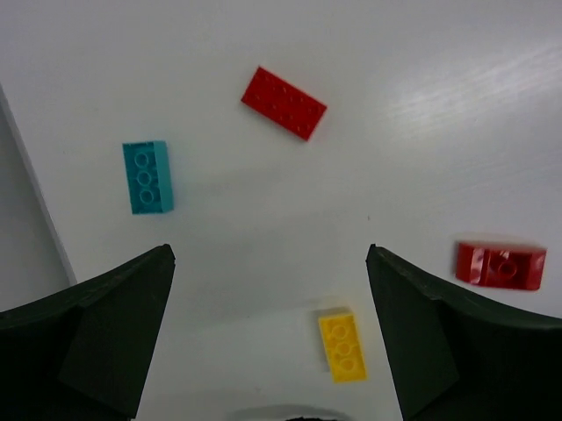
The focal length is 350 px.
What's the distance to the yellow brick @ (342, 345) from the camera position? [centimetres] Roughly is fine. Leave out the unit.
30
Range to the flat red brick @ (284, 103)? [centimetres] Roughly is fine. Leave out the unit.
27
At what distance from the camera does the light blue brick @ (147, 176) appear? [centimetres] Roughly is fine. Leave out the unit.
30
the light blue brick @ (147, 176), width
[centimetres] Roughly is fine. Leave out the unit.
4
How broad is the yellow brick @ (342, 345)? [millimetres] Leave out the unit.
32
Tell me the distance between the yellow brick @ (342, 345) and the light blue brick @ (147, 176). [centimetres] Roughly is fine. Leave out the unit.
23
